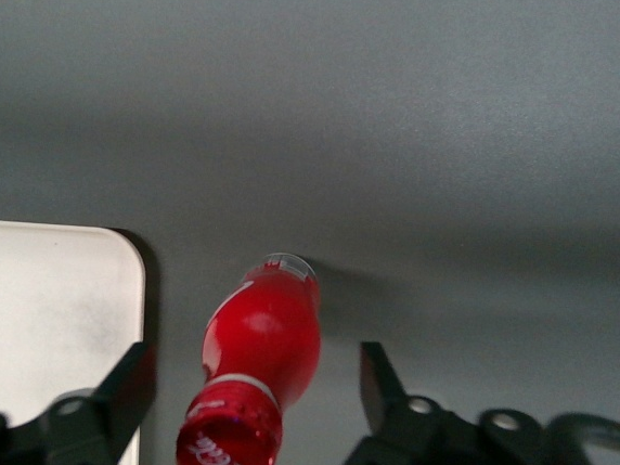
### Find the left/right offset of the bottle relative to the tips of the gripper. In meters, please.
right by 0.003

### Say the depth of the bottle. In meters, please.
0.142

